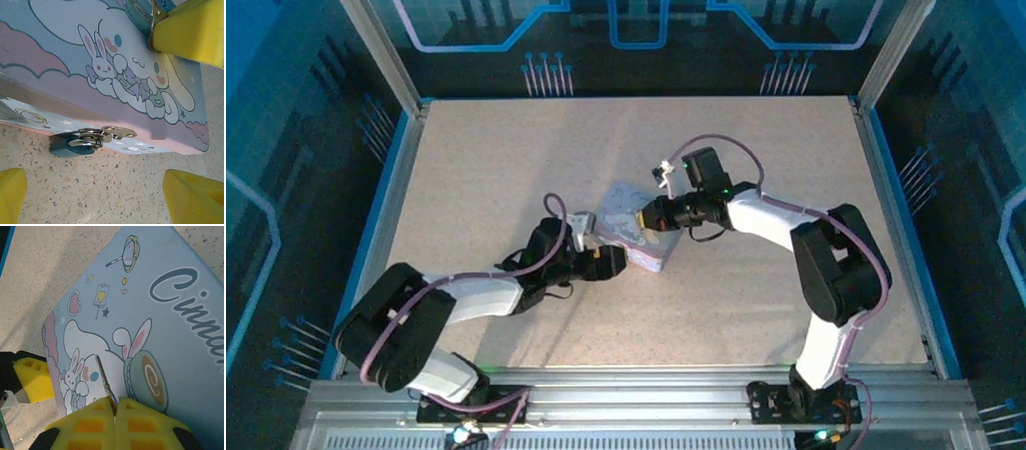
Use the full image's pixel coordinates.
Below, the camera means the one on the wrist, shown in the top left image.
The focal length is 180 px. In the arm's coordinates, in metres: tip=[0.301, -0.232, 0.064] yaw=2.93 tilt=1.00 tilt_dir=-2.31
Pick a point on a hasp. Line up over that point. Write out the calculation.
Hasp: pixel (117, 133)
Going straight down, the gripper lands at: (48, 177)
Gap right in the picture ≈ 0.009 m
Gap up in the picture ≈ 0.023 m
Picture right, in the arm's axes = (cos(yaw), sin(yaw)) = (cos(2.93), sin(2.93)) = (-0.978, 0.210)
Picture up, in the arm's axes = (-sin(yaw), cos(yaw)) = (-0.210, -0.978)
Move = gap right · picture right + gap up · picture up = 0.009 · (-0.978, 0.210) + 0.023 · (-0.210, -0.978) = (-0.014, -0.021) m
New position = tip + move = (0.301, -0.232) + (-0.014, -0.021) = (0.287, -0.253) m
Distance to move = √((-0.014)² + (-0.021)²) = 0.025 m
Lined up to begin with (within 0.02 m)? 0.025 ≥ 0.02, so no
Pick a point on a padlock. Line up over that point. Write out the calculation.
Padlock: pixel (69, 144)
Going straight down, the gripper lands at: (48, 177)
Gap right in the picture ≈ 0.001 m
Gap up in the picture ≈ 0.021 m
Picture right, in the arm's axes = (cos(yaw), sin(yaw)) = (cos(2.93), sin(2.93)) = (-0.978, 0.210)
Picture up, in the arm's axes = (-sin(yaw), cos(yaw)) = (-0.210, -0.978)
Move = gap right · picture right + gap up · picture up = 0.001 · (-0.978, 0.210) + 0.021 · (-0.210, -0.978) = (-0.005, -0.020) m
New position = tip + move = (0.301, -0.232) + (-0.005, -0.020) = (0.296, -0.252) m
Distance to move = √((-0.005)² + (-0.020)²) = 0.021 m
Lined up to begin with (within 0.02 m)? 0.021 ≥ 0.02, so no
